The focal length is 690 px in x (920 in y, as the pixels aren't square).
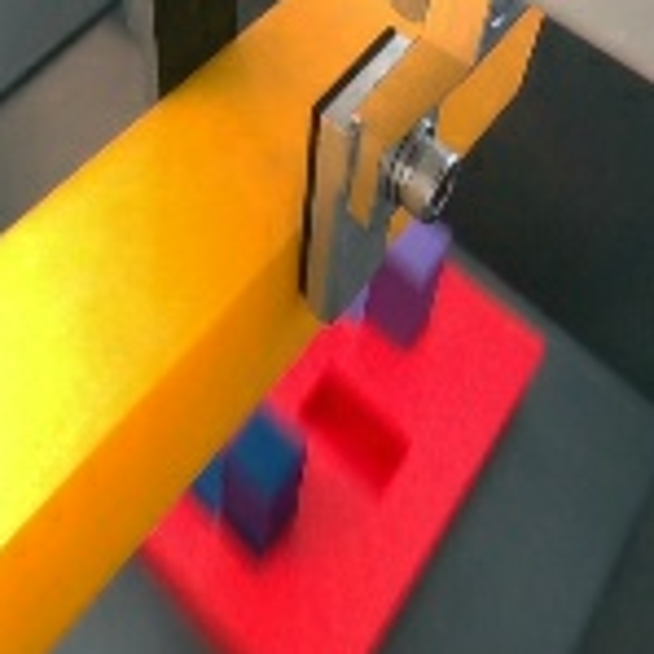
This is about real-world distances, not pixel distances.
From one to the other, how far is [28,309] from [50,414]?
1.7cm

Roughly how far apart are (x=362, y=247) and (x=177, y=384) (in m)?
0.041

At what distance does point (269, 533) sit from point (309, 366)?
106 mm

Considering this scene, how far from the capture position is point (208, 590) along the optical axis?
0.347 metres

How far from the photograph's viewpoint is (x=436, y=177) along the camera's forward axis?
113 mm

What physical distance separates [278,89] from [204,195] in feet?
0.095

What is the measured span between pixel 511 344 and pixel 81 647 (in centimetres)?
29.2

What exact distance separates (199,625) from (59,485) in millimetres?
307

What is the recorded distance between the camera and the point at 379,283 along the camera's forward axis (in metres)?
0.404

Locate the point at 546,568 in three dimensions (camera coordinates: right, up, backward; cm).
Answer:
(13.2, -11.1, -43.9)

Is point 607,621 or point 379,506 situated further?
point 607,621

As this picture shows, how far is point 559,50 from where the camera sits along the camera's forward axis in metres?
0.428

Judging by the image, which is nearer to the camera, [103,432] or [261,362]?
[103,432]

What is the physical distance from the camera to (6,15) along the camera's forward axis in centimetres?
56.1

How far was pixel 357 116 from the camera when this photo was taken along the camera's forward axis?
0.113 metres

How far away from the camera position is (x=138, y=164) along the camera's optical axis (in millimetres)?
134

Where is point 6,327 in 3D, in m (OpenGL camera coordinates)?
(-0.055, 0.000, -0.112)

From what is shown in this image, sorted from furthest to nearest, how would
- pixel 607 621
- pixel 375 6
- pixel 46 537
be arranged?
1. pixel 607 621
2. pixel 375 6
3. pixel 46 537

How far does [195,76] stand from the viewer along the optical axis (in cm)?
14.9

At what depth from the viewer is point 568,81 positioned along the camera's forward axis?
1.416 feet

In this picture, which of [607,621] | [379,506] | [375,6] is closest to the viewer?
[375,6]

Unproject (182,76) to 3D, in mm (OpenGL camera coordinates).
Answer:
(-32, 42, -151)

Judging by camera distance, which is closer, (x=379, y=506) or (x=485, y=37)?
(x=485, y=37)
